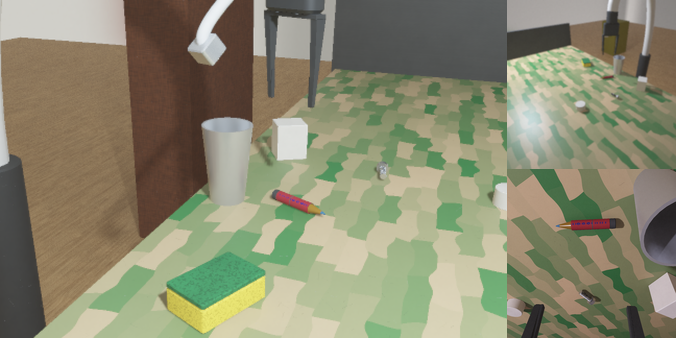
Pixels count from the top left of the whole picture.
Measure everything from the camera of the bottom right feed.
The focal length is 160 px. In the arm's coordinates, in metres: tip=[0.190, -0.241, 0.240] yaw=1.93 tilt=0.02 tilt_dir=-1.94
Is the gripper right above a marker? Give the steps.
Marker: at (589, 224)
Where the gripper would land: (592, 213)
Offset right in the picture ≈ -0.004 m
Offset up in the picture ≈ -0.010 m
Picture right, in the arm's axes = (cos(yaw), sin(yaw)) = (cos(1.93), sin(1.93)) = (-0.352, 0.936)
Picture up, in the arm's axes = (-sin(yaw), cos(yaw)) = (-0.936, -0.352)
Move = offset right · picture right + offset up · picture up = -0.004 · (-0.352, 0.936) + (-0.010) · (-0.936, -0.352) = (0.011, 0.000) m
Goal = tip + move = (0.190, -0.241) + (0.011, 0.000) = (0.201, -0.241) m
Length of the move = √(0.011² + 0.000²) = 0.011 m
Lined up (within 0.02 m)? 0.011 < 0.02, so yes
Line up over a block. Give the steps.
Block: at (664, 295)
Where the gripper would land: (592, 213)
Offset right in the picture ≈ 0.136 m
Offset up in the picture ≈ -0.142 m
Picture right, in the arm's axes = (cos(yaw), sin(yaw)) = (cos(1.93), sin(1.93)) = (-0.352, 0.936)
Picture up, in the arm's axes = (-sin(yaw), cos(yaw)) = (-0.936, -0.352)
Move = offset right · picture right + offset up · picture up = 0.136 · (-0.352, 0.936) + (-0.142) · (-0.936, -0.352) = (0.085, 0.177) m
Goal = tip + move = (0.190, -0.241) + (0.085, 0.177) = (0.275, -0.064) m
Length of the move = √(0.085² + 0.177²) = 0.196 m
Lined up before moving (within 0.02 m)? 0.196 ≥ 0.02, so no
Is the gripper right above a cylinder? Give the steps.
Cylinder: at (515, 307)
Where the gripper would land: (592, 213)
Offset right in the picture ≈ -0.187 m
Offset up in the picture ≈ -0.241 m
Picture right, in the arm's axes = (cos(yaw), sin(yaw)) = (cos(1.93), sin(1.93)) = (-0.352, 0.936)
Picture up, in the arm's axes = (-sin(yaw), cos(yaw)) = (-0.936, -0.352)
Move = offset right · picture right + offset up · picture up = -0.187 · (-0.352, 0.936) + (-0.241) · (-0.936, -0.352) = (0.291, -0.090) m
Goal = tip + move = (0.190, -0.241) + (0.291, -0.090) = (0.481, -0.331) m
Length of the move = √(0.291² + (-0.090)²) = 0.305 m
Lined up (within 0.02 m)? 0.305 ≥ 0.02, so no
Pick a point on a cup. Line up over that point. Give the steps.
Cup: at (648, 205)
Where the gripper would land: (592, 213)
Offset right in the picture ≈ 0.050 m
Offset up in the picture ≈ 0.058 m
Picture right, in the arm's axes = (cos(yaw), sin(yaw)) = (cos(1.93), sin(1.93)) = (-0.352, 0.936)
Picture up, in the arm's axes = (-sin(yaw), cos(yaw)) = (-0.936, -0.352)
Move = offset right · picture right + offset up · picture up = 0.050 · (-0.352, 0.936) + 0.058 · (-0.936, -0.352) = (-0.072, 0.026) m
Goal = tip + move = (0.190, -0.241) + (-0.072, 0.026) = (0.118, -0.215) m
Length of the move = √((-0.072)² + 0.026²) = 0.077 m
Lined up before moving (within 0.02 m)? 0.077 ≥ 0.02, so no
